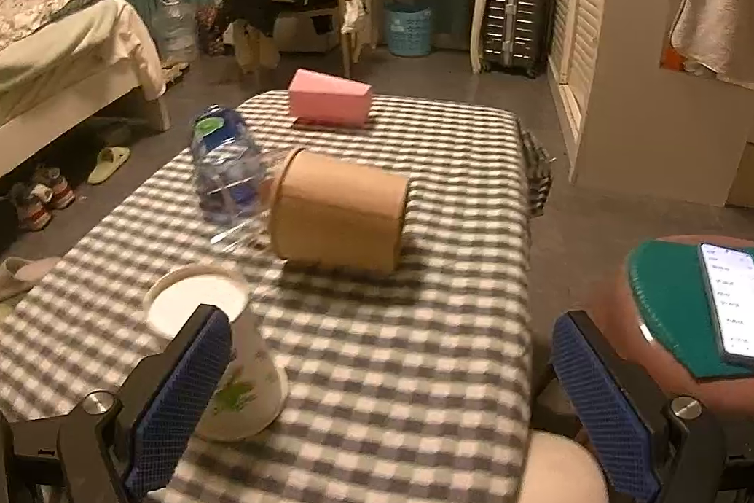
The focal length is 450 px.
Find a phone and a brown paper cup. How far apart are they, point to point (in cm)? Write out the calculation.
Phone: pixel (743, 316), depth ≈ 30.9 cm
Brown paper cup: pixel (339, 213), depth ≈ 28.9 cm
Offset in the image plane ≈ 37.1 cm
Depth offset = 30.9 - 28.9 = 2.0 cm
Total distance = √(offset in the image plane² + depth offset²) = √(37.1² + 2.0²) = 37.2 cm
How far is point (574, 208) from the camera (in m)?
1.278
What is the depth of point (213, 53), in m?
2.715
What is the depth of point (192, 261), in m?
0.331
